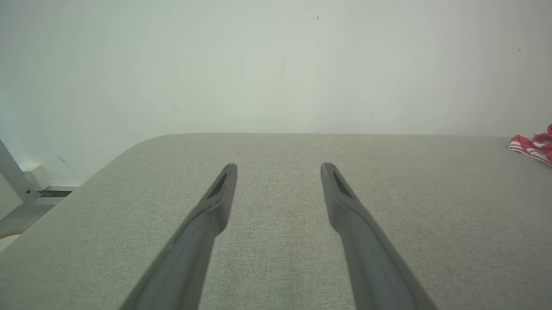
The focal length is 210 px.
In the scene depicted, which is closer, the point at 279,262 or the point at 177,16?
the point at 279,262

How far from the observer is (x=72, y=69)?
0.575 meters

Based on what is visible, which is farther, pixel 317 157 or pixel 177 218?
pixel 317 157

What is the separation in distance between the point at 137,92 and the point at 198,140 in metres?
0.330

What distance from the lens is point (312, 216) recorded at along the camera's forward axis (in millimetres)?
249

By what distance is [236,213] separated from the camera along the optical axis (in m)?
0.257

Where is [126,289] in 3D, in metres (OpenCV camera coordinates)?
(-0.139, 0.118, 0.185)

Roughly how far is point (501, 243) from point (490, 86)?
2.038ft

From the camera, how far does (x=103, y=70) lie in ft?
1.894

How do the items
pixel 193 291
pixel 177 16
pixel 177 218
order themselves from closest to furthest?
pixel 193 291 < pixel 177 218 < pixel 177 16

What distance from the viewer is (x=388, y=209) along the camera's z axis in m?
0.258

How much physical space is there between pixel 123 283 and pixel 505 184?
512mm

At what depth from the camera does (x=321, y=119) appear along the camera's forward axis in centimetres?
63.8

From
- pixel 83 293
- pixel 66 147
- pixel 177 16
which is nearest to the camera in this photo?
pixel 83 293

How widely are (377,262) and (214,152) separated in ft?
1.214

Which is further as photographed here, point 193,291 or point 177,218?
point 177,218

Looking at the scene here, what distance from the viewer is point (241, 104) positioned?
0.619 meters

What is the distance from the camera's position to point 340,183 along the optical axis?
92 millimetres

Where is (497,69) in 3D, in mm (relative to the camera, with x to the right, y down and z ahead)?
(637, -274, 558)

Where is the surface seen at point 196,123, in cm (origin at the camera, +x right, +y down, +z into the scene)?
(-24.8, -12.7, 64.7)

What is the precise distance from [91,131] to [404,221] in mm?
889

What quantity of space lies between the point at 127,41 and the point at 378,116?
746 mm

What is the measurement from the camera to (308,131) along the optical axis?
65.7 cm
